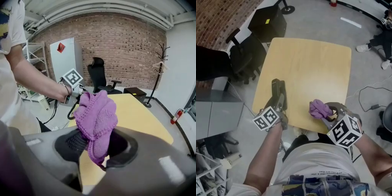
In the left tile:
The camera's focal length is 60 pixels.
The surface at (84,47) and the bunched purple cloth located at (97,115) sit about 1.71 m from each other.
The camera is separated from the bunched purple cloth located at (97,115) by 0.08 m.
From the camera's viewpoint, the closer of the surface at (84,47) and the surface at (133,118) is the surface at (133,118).
The vector from the surface at (105,84) to the surface at (102,54) has a length of 0.76 m.
Checking the surface at (119,69) against the surface at (114,54), the farther from the camera turns out to be the surface at (119,69).
A string stretched from the surface at (119,69) to the surface at (134,65) would measure 0.43 m.
